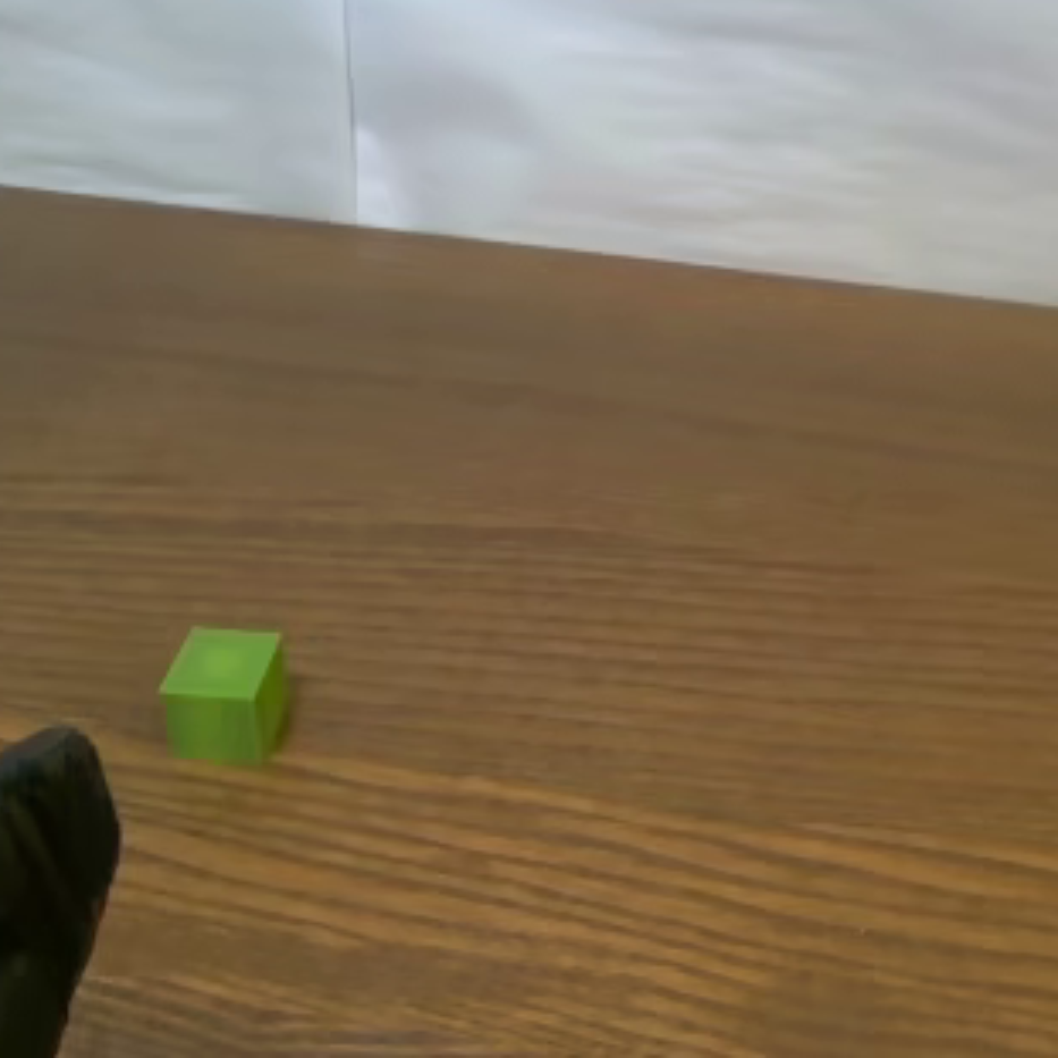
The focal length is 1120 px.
The green cube is approximately 1.3 in in width.
